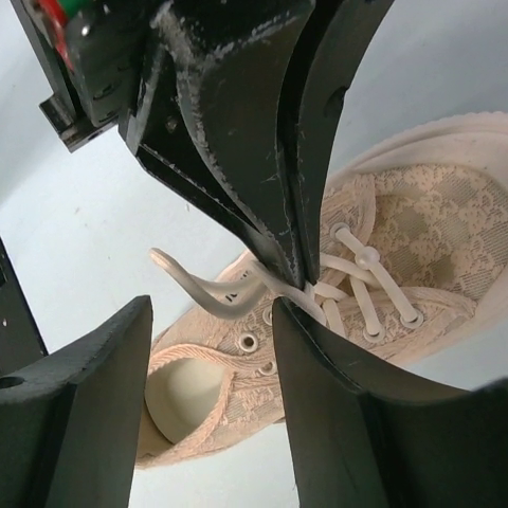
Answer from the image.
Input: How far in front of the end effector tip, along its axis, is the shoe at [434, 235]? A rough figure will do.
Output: 0.04 meters.
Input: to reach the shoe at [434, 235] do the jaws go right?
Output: Yes.
